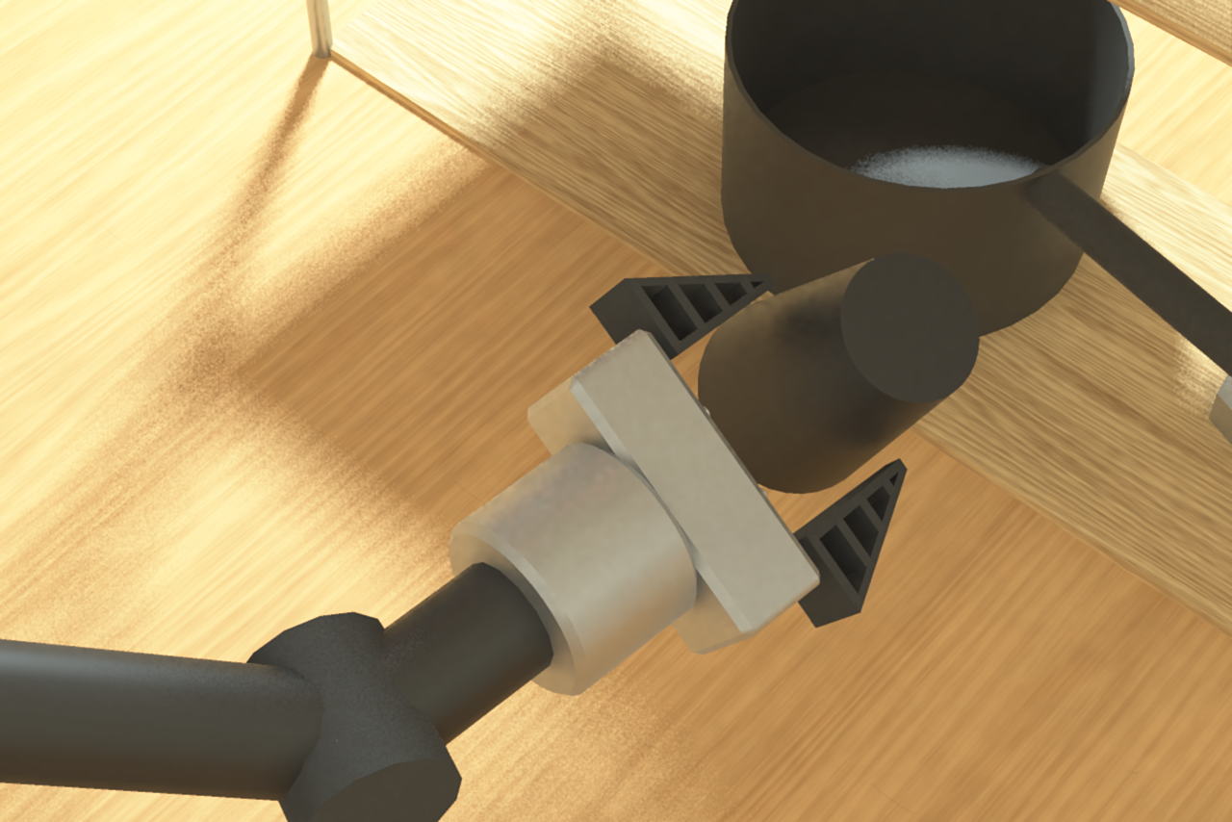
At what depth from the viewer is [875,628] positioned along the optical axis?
1.09 m

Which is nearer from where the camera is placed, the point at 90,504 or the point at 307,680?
the point at 307,680

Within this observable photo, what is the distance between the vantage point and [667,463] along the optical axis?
2.578 feet

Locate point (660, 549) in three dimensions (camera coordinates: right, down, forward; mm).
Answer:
(15, 45, 769)

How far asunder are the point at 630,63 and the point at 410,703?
2.089ft

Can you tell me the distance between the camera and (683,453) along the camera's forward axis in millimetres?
789

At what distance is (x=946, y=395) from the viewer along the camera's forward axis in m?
0.80

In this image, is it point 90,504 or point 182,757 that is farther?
point 90,504

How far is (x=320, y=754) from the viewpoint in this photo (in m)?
0.72

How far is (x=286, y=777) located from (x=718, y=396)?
23.2 cm

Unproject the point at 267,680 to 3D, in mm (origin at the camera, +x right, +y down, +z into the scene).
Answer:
(-107, 83, 722)

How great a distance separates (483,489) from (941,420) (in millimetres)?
227

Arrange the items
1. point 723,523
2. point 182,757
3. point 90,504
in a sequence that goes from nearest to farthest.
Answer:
point 182,757 < point 723,523 < point 90,504

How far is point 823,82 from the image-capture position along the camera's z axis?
129.0 centimetres

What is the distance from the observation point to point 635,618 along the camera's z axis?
76.8 cm

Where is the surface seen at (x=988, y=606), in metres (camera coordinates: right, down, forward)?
(0.174, 0.091, 1.096)

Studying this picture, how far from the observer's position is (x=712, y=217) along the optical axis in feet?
4.05

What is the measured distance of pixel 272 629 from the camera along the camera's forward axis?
3.562 feet

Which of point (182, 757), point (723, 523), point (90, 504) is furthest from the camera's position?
point (90, 504)

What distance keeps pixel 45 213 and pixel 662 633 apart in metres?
0.41

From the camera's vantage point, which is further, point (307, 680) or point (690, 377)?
point (690, 377)

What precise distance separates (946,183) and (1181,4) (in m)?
0.37

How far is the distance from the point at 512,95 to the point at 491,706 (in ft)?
1.93
